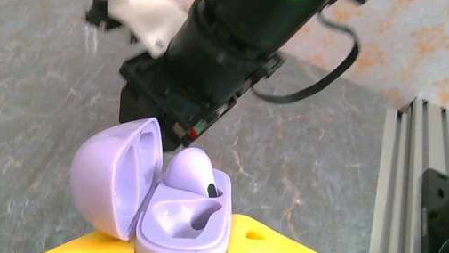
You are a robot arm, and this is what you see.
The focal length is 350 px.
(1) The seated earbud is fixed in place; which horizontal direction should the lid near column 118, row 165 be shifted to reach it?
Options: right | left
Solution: right
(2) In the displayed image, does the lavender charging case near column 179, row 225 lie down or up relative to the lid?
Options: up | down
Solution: down
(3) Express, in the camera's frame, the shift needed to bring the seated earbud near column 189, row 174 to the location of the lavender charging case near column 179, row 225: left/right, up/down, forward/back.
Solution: left by 0.1 in, down by 0.4 in, back by 0.4 in
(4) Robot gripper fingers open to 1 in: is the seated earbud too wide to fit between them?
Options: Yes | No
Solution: No
